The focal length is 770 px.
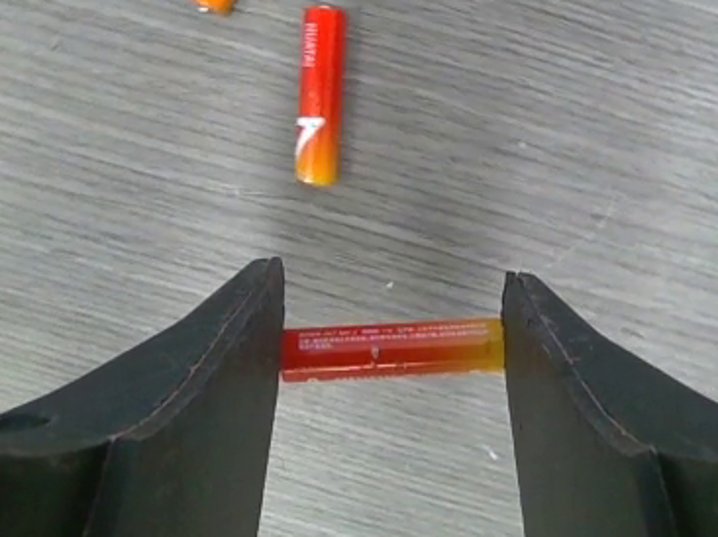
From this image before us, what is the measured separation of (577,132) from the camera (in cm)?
18.7

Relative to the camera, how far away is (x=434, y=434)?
206 mm

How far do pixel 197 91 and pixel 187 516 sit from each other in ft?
0.42

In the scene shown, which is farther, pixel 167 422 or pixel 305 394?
pixel 305 394

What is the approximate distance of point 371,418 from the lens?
0.21 metres

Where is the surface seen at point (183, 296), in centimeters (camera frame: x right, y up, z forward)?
(-4.5, -0.7, 20.4)

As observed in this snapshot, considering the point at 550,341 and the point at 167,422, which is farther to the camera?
the point at 550,341

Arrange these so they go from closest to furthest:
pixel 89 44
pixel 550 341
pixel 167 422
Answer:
1. pixel 167 422
2. pixel 550 341
3. pixel 89 44

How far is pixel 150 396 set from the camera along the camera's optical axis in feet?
0.29

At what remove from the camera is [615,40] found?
0.597 ft

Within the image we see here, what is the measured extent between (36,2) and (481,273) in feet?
0.43

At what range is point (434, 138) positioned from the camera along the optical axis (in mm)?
191

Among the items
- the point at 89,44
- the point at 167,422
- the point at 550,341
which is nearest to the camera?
the point at 167,422

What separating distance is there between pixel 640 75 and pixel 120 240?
139 mm

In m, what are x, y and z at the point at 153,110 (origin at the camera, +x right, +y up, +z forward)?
(-0.052, 0.040, 0.195)

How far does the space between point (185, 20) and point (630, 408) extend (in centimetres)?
15.1

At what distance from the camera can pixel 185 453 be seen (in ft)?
0.28

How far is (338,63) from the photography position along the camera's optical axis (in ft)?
0.60

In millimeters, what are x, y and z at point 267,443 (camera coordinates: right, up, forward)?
(-15, -30, 136)

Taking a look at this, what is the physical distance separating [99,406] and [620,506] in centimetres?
5.3

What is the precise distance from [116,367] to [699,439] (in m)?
0.07

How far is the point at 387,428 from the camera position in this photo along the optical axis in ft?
0.68

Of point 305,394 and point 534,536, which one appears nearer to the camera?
point 534,536
